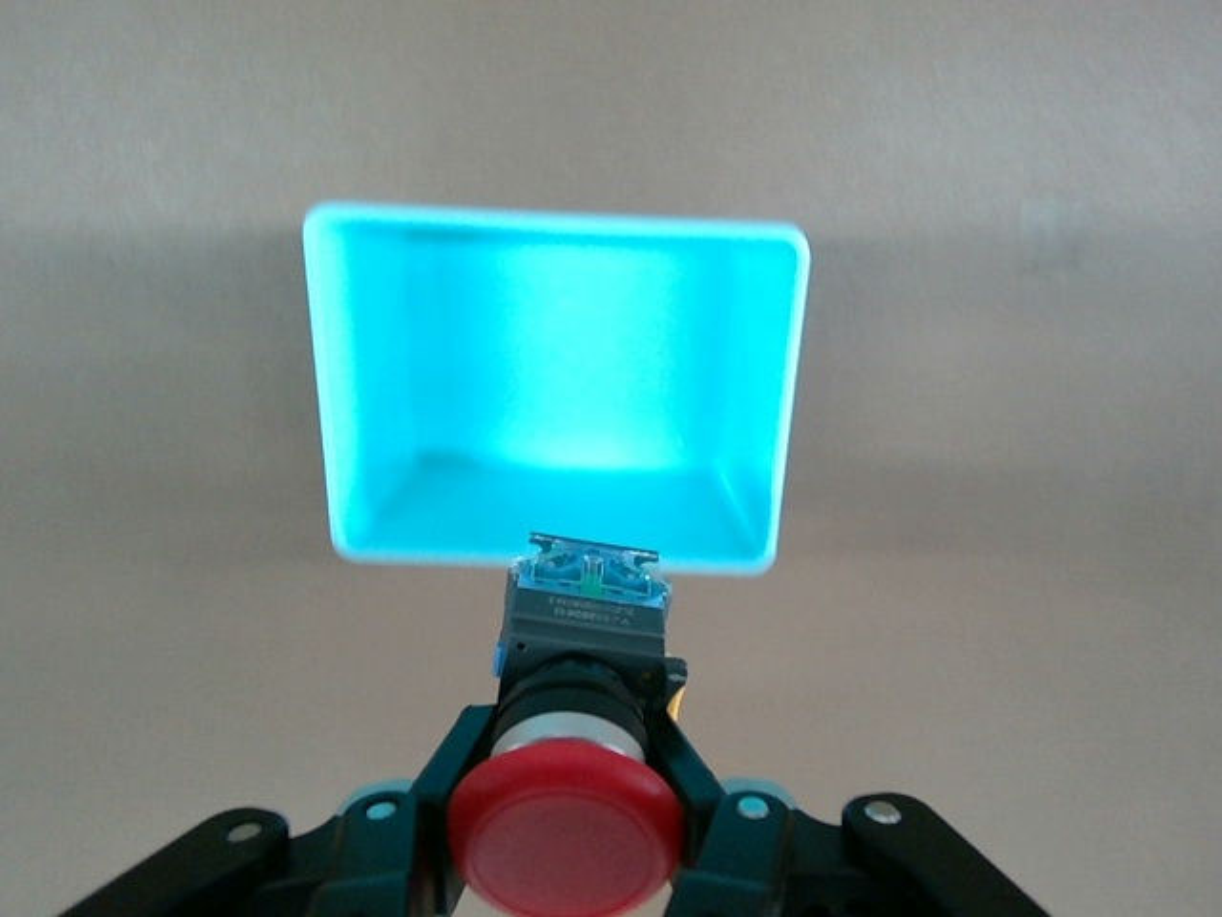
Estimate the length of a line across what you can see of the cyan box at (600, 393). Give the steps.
True size: about 14.1 cm
Endpoints: (318, 380), (791, 402)
Size in the image = sqrt((791 - 318)^2 + (402 - 380)^2) = 474 px
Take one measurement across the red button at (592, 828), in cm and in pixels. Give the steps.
True size: about 3.6 cm
Endpoints: (449, 828), (682, 828)
Size in the image = 682 - 449 = 233 px
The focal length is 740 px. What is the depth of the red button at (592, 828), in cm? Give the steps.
Distance = focal length * true size / size in the image = 740 * 3.6 / 233 = 11.4 cm
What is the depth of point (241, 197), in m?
0.267
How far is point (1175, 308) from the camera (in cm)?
28.5
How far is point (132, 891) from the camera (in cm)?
9.7
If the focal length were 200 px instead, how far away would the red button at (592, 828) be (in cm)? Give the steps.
Distance = focal length * true size / size in the image = 200 * 3.6 / 233 = 3.1 cm
